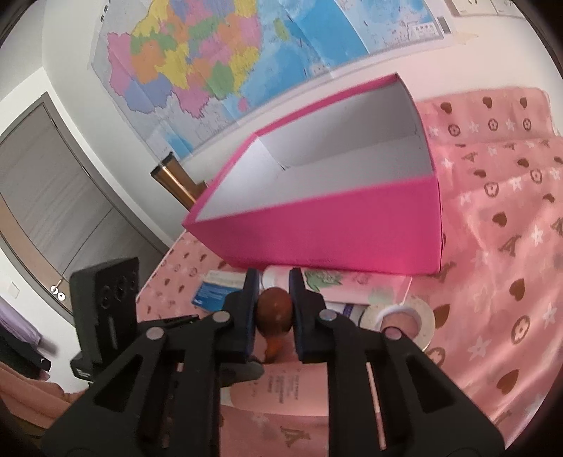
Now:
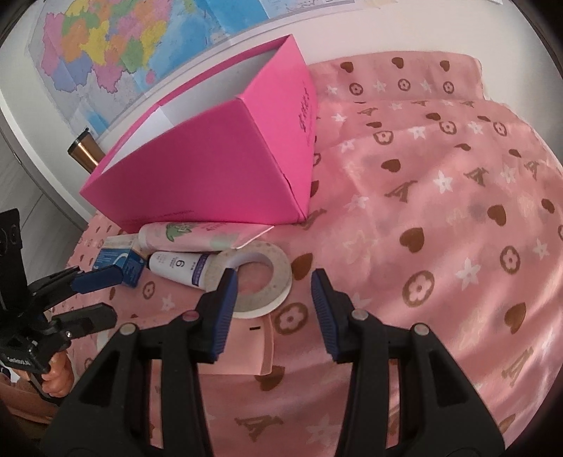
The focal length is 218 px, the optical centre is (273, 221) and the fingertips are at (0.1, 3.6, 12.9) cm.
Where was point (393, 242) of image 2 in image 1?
[505, 293]
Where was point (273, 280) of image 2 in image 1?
[422, 330]
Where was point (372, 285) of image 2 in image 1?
[491, 329]
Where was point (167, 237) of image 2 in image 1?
[309, 286]
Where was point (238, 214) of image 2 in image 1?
[379, 265]
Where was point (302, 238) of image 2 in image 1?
[440, 291]
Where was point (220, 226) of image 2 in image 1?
[370, 279]
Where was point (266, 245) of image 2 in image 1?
[412, 298]
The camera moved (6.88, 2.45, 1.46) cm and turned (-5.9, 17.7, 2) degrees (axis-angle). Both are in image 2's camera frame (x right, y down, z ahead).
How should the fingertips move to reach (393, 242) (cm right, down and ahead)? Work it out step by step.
In image 1: (505, 293)
Lens distortion: too large to triangulate
Depth ≈ 12.7 cm
Right of the camera ≈ 7.9 cm
Down from the camera ≈ 1.4 cm
Offset = (right, down, depth) - fingertips = (7.9, 1.4, 12.7) - (0.1, 3.6, 12.9) = (7.8, -2.2, -0.2) cm
Between the fingers? no
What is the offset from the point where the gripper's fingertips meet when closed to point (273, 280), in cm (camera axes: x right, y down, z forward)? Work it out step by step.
In image 1: (422, 330)
Lens distortion: too large to triangulate
Depth ≈ 13.5 cm
Right of the camera = (x - centre x) × depth / focal length = (273 - 273) × 13.5 / 218 = 0.0 cm
Down from the camera = (y - centre y) × depth / focal length = (280 - 221) × 13.5 / 218 = 3.7 cm
Offset = (right, down, depth) - fingertips = (0.0, 3.7, 13.5) - (0.1, 3.6, 12.9) = (-0.1, 0.1, 0.6) cm
Between the fingers? maybe
